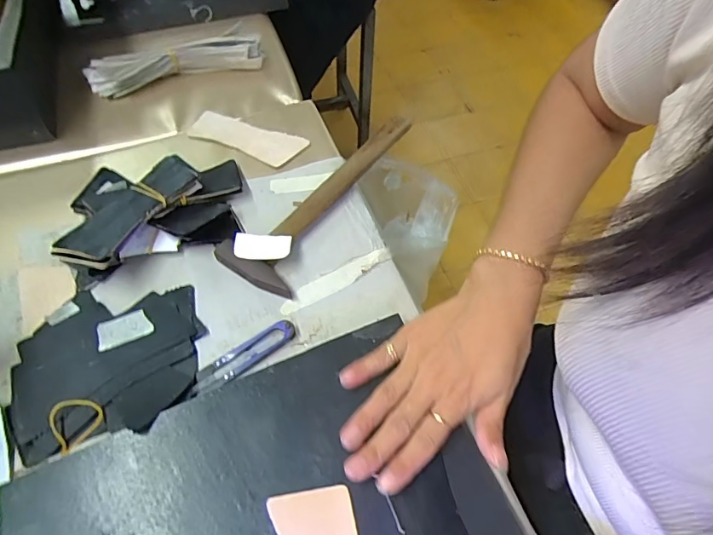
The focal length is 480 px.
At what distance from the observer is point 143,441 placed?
0.333 metres

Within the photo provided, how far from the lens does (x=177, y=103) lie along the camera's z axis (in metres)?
0.575

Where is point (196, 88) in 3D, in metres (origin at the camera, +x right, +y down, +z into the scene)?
(-0.200, -0.224, 0.592)

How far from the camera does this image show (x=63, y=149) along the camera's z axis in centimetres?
53.5

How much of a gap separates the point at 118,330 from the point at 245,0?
55.9 centimetres

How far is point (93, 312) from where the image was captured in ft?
1.344

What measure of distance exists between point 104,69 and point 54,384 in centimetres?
39.7

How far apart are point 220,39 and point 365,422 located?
0.508 meters

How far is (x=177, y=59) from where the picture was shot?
0.586 m

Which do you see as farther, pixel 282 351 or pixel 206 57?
pixel 206 57

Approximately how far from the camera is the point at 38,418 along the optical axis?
35.4 centimetres

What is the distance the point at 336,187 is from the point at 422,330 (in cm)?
18.7

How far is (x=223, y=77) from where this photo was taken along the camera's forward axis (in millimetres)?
603

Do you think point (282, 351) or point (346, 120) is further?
point (346, 120)

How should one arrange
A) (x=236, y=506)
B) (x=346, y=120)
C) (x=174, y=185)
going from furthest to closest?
(x=346, y=120) → (x=174, y=185) → (x=236, y=506)

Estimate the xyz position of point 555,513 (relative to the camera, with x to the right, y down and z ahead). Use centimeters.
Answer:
(14.9, 18.3, 35.4)

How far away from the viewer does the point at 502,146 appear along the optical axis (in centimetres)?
158.0

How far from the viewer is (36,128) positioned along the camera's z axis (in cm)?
50.9

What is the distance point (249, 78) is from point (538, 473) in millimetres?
541

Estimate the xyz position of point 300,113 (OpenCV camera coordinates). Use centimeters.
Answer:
(-6.5, -17.9, 55.2)

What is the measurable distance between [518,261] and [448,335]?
73 mm

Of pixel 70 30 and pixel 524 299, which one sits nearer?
pixel 524 299

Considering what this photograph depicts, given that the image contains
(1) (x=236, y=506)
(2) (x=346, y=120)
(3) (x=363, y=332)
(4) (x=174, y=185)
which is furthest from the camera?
(2) (x=346, y=120)
